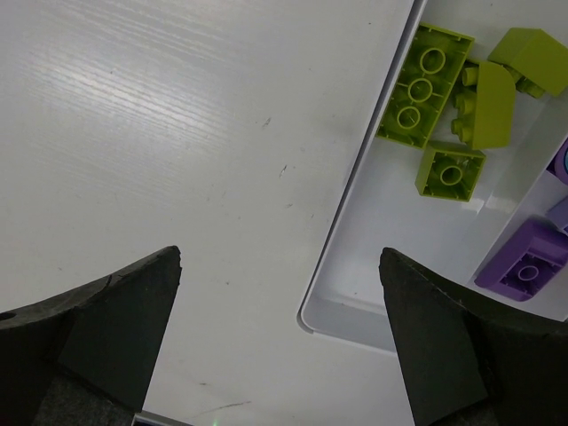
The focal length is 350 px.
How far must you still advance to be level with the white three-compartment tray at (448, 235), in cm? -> Roughly 7.3 cm
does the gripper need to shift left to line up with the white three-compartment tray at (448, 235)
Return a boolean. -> False
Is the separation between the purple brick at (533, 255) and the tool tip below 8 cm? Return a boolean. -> False
